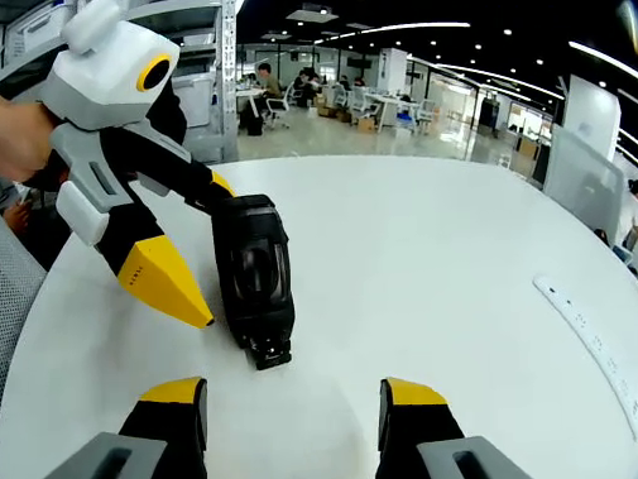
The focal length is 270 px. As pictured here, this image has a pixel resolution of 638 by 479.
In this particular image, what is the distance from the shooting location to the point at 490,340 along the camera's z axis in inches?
7.37

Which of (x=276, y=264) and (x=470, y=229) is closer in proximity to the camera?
(x=276, y=264)

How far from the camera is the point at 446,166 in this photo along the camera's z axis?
62.3cm

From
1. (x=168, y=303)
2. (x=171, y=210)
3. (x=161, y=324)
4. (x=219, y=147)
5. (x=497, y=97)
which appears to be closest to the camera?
(x=168, y=303)

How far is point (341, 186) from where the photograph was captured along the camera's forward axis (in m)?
0.410

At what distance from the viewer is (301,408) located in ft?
0.447

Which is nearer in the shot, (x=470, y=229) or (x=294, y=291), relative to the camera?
(x=294, y=291)

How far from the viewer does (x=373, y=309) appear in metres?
0.210

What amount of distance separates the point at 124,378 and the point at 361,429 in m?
0.157

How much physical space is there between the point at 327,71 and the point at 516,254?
5.917 m

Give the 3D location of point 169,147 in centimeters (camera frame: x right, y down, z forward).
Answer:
(-11.6, -7.5, 17.9)

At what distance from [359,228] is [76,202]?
0.277 metres

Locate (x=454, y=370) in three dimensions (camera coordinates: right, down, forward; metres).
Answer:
(0.103, 0.095, 0.163)

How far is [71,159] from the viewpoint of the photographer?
8.1 centimetres

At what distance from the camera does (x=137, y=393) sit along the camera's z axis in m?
0.121

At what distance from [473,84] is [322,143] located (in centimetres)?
435.4

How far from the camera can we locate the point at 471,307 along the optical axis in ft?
0.719

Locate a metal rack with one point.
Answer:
(190, 4)
